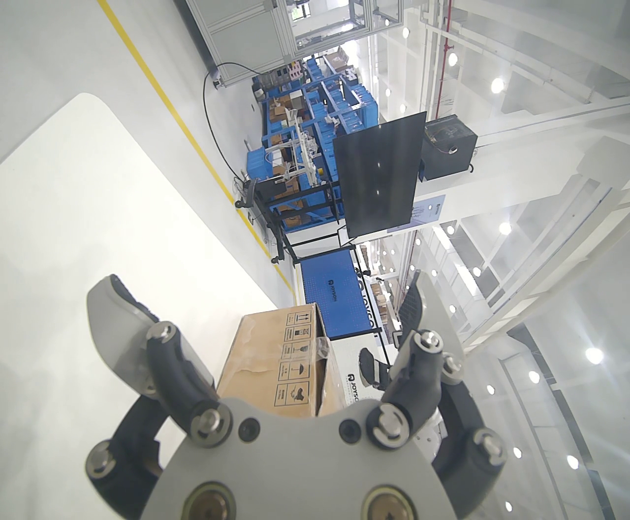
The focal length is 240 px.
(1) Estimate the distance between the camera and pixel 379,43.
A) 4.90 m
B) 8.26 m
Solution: A) 4.90 m
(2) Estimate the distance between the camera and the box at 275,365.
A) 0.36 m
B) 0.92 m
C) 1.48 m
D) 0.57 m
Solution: A) 0.36 m
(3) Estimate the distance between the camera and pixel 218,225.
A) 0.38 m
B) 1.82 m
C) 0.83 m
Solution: B) 1.82 m
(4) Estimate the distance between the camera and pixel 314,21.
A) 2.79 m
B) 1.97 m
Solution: A) 2.79 m
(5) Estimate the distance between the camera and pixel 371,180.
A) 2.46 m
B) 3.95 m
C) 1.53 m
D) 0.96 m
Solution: A) 2.46 m
